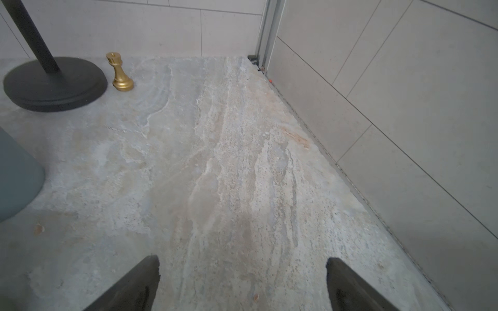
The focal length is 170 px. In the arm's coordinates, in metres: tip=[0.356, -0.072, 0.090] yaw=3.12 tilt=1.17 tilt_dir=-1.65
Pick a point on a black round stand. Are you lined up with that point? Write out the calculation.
Black round stand: pixel (54, 83)
Going straight down, the gripper lands at: (230, 285)
Offset right in the image ≈ -0.263 m
Offset up in the image ≈ 0.213 m
Image right, in the arm's axes = (cos(yaw), sin(yaw)) = (cos(3.12), sin(3.12)) = (-1.000, 0.022)
Image up, in the arm's axes = (-sin(yaw), cos(yaw)) = (-0.022, -1.000)
Move = offset right × image right + offset up × image up = -0.263 × (-1.000, 0.022) + 0.213 × (-0.022, -1.000) = (0.258, -0.219) m
New position = tip + move = (0.356, -0.072) + (0.258, -0.219) = (0.614, -0.291) m
Length of the move = √(0.258² + (-0.219)²) = 0.338 m
Lined up (within 0.02 m)? 0.338 ≥ 0.02, so no
